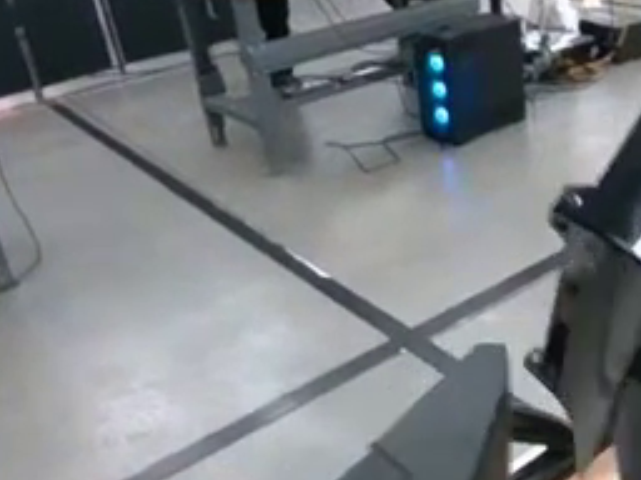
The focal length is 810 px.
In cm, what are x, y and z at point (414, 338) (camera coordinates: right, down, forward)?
(27.2, 28.2, 230.8)

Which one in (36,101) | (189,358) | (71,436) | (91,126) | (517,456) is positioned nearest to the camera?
(517,456)

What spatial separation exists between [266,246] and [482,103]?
1.235 metres

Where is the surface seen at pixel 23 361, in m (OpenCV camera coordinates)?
(-0.839, 0.357, 2.595)

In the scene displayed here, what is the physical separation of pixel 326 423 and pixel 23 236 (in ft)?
6.017

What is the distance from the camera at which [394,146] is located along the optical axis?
368.8 centimetres

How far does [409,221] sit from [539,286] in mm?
686

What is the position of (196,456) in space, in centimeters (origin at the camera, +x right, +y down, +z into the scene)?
(-28.3, 52.0, 204.4)

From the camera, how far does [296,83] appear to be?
3750 mm

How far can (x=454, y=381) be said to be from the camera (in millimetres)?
92

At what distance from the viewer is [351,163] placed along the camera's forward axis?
3.576 meters

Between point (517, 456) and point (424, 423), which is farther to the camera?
point (517, 456)

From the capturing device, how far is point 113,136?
4412 mm

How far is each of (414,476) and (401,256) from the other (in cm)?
270.7

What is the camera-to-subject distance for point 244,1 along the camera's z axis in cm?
324.9

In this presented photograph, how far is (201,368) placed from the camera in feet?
7.799

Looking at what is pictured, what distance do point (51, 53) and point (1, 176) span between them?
1260mm

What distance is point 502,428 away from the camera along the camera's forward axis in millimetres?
81

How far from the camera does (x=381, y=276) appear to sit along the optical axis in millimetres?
2660

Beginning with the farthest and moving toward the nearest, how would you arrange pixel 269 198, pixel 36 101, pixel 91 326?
1. pixel 36 101
2. pixel 269 198
3. pixel 91 326

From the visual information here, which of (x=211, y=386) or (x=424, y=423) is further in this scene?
(x=211, y=386)

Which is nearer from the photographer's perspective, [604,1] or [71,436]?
[71,436]

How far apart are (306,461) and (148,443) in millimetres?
426
